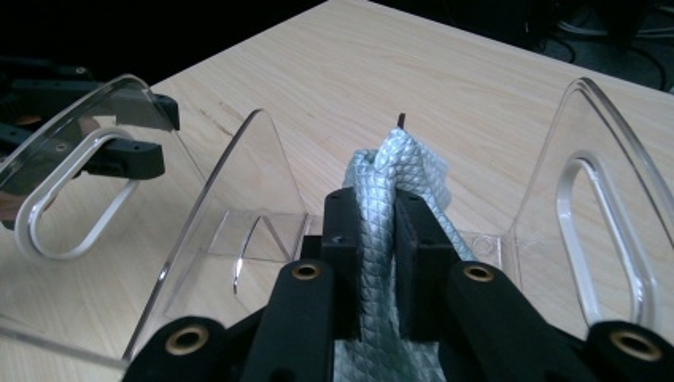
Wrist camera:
Along the viewing direction, how far away is the light blue textured cloth near (398, 159), in millimeters? Digits only.
118

Along the viewing direction, how far away is pixel (64, 335), in millimeters? Digits only.
253

Along the viewing direction, how far away is pixel (50, 317), in millimeters? Digits only.
264

Along the viewing direction, how far away is pixel (643, 37), in millimeters? Digits only.
1471

Along the viewing direction, how far away is pixel (375, 284), in millimeters? Digits only.
87

